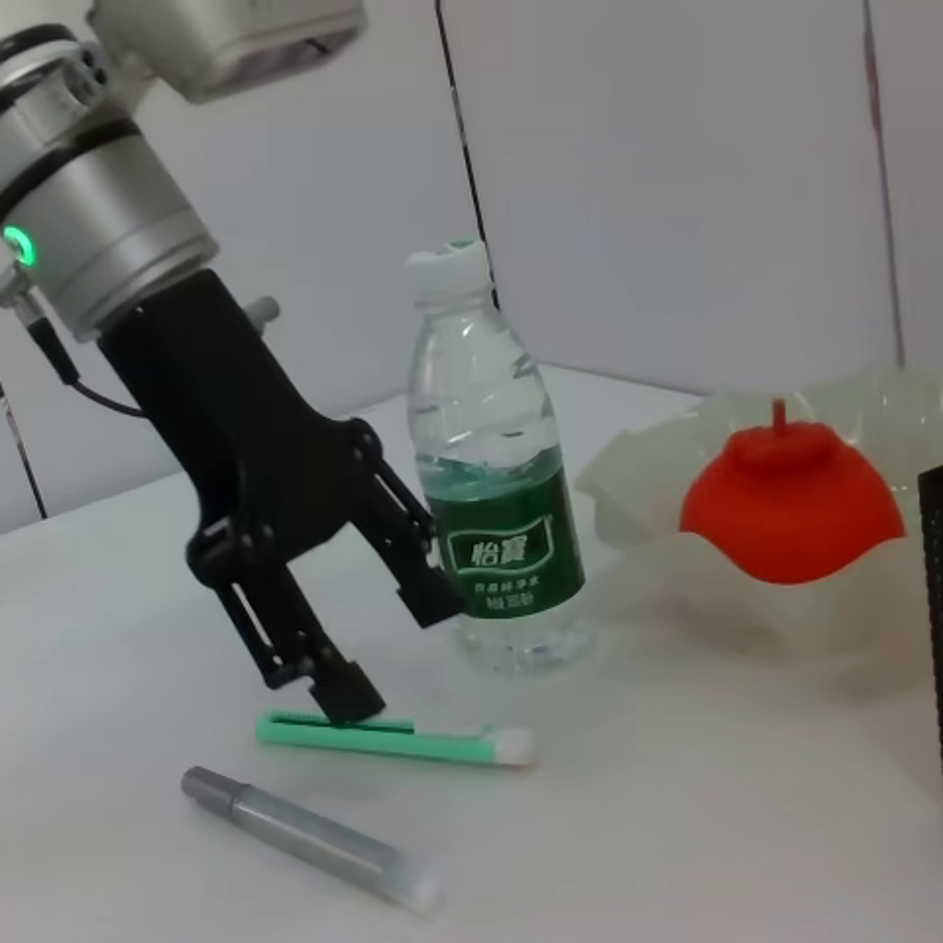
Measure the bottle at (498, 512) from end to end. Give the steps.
True span ≈ 18.0 cm
Edge pixels: (448, 246), (529, 672)
Span in pixels = √((529 − 448)² + (672 − 246)²) = 434 px
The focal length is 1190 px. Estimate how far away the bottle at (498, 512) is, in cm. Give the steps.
Distance from the camera = focal length × true span / span in pixels = 1190 × 18.0 / 434 = 49.4 cm
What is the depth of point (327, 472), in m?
0.38
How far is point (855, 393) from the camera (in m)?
0.59
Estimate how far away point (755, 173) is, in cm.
69.9
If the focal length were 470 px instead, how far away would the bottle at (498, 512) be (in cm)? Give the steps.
Distance from the camera = focal length × true span / span in pixels = 470 × 18.0 / 434 = 19.5 cm
